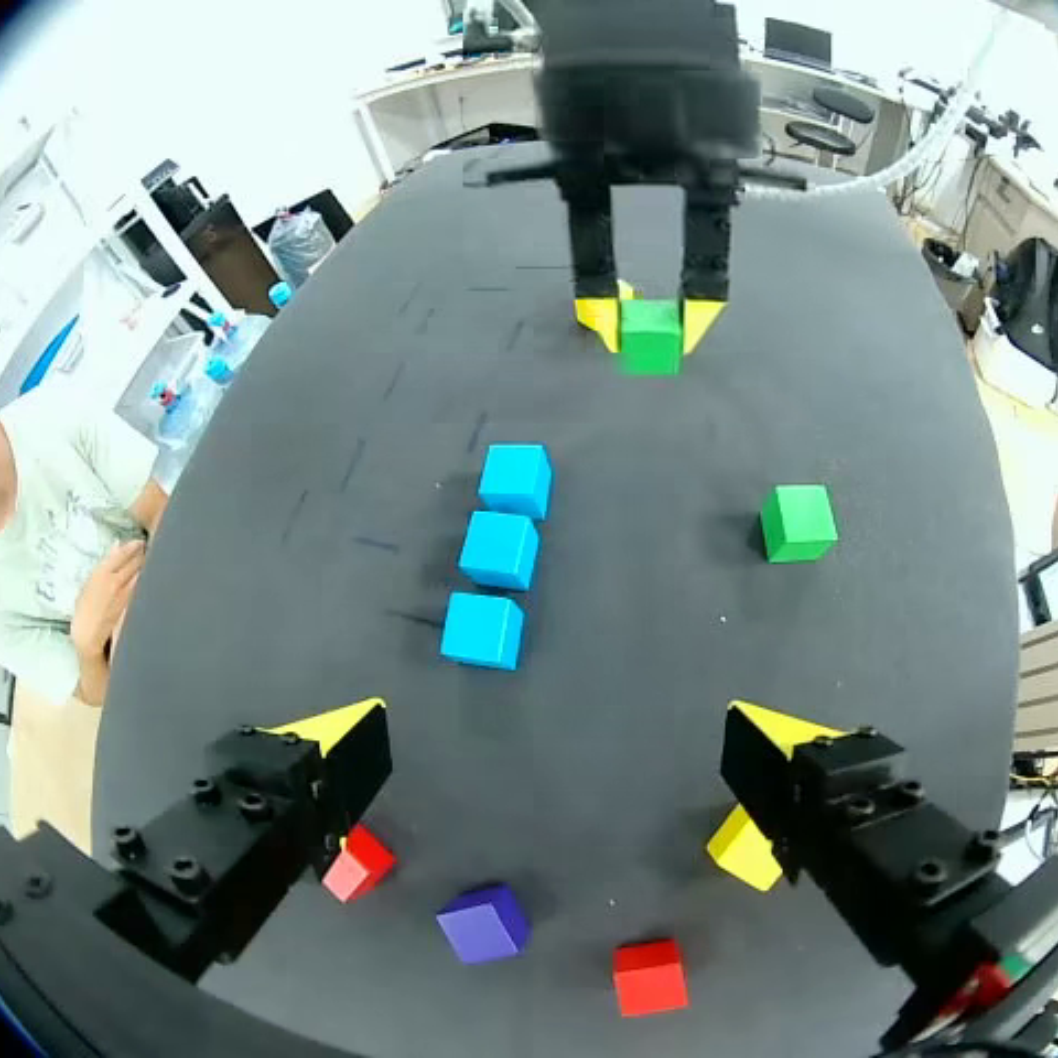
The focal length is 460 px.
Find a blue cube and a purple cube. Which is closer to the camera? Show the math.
Blue cube: pixel (481, 638), depth ≈ 20.5 cm
Purple cube: pixel (486, 926), depth ≈ 15.0 cm
Depths: 15.0 < 20.5
Closer: purple cube
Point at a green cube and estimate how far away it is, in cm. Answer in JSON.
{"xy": [649, 320], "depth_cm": 21.0}
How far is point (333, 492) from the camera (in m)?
0.288
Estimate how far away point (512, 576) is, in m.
0.221
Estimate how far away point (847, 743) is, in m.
0.067
